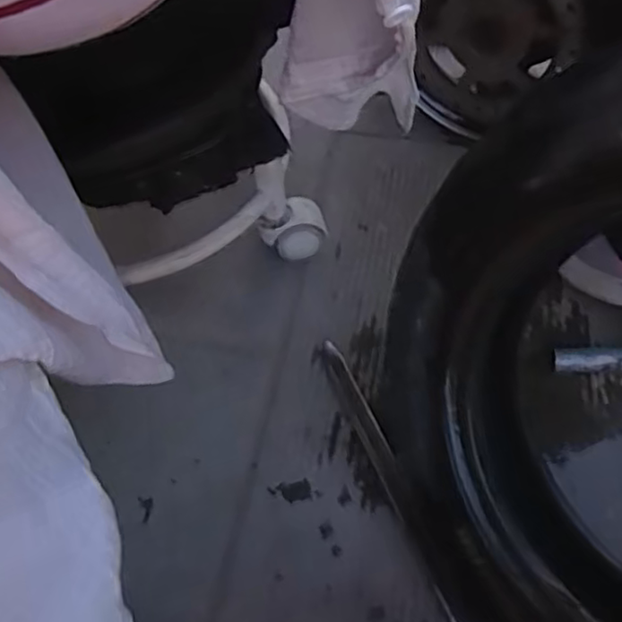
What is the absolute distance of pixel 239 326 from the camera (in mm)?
612

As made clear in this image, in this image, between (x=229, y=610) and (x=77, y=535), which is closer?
(x=77, y=535)

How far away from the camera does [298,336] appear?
1.982ft

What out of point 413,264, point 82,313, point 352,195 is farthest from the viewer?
point 352,195

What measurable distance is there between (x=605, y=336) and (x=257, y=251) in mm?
325

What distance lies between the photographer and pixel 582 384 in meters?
0.567

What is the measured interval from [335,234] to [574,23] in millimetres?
273

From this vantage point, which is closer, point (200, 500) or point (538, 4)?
point (200, 500)

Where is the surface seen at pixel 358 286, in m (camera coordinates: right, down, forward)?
(0.044, -0.023, 0.637)

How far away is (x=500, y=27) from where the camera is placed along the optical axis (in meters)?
0.597

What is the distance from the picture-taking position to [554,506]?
1.405 feet

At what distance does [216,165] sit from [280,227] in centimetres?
10.8

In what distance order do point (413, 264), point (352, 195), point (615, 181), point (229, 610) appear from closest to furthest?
point (615, 181) → point (413, 264) → point (229, 610) → point (352, 195)

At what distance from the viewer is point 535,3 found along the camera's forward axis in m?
0.574

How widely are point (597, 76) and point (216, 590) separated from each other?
40.3 centimetres

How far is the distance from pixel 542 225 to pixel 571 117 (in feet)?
0.167

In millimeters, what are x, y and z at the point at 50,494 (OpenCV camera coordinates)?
(-90, 63, 226)

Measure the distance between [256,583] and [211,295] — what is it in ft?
0.872

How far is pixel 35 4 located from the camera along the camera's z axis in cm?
18.8

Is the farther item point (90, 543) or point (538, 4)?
point (538, 4)

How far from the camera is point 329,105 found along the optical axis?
43.9cm

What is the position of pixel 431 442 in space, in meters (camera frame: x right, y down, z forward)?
(0.077, 0.084, 0.426)

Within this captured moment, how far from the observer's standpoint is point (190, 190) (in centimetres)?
54.9
